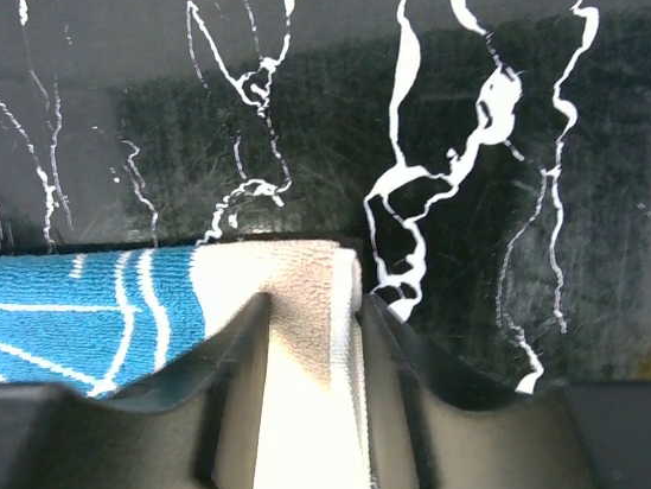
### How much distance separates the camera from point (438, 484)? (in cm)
6.2 centimeters from the camera.

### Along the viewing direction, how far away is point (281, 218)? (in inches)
It's roughly 6.0 inches from the lens.

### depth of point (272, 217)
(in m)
Point (272, 217) sits about 0.154 meters away.

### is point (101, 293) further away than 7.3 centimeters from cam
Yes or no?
Yes

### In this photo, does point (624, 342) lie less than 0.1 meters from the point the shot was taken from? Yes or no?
No

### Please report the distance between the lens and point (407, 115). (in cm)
Somewhere near 13.7 centimeters.

